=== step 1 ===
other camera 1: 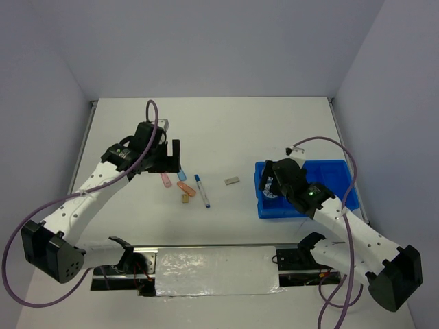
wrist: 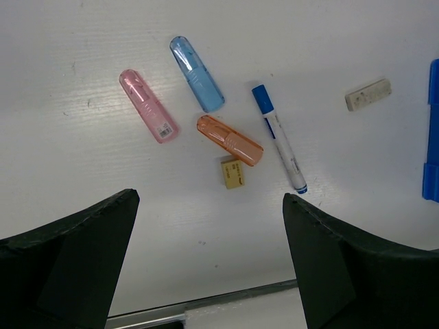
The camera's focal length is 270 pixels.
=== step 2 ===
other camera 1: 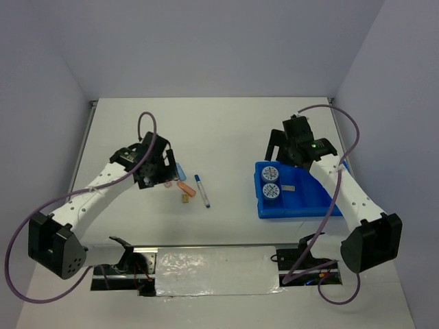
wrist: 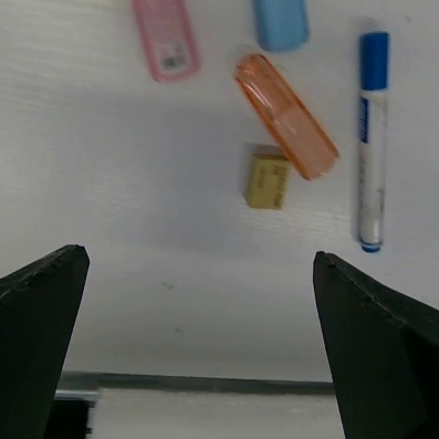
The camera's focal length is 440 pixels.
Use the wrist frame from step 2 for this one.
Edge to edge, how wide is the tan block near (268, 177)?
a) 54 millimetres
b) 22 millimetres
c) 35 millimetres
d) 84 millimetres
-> b
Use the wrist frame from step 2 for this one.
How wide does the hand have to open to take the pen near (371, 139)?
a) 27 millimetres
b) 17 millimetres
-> b
